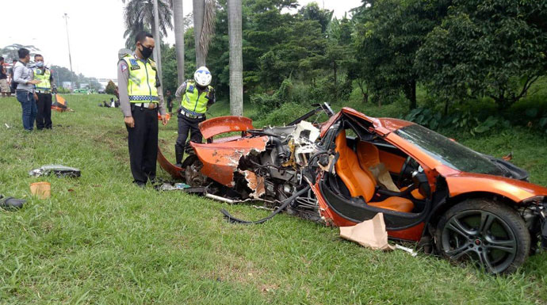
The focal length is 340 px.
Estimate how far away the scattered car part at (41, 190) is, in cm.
359.0
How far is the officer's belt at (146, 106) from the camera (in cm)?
455.1
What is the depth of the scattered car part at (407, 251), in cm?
295.4
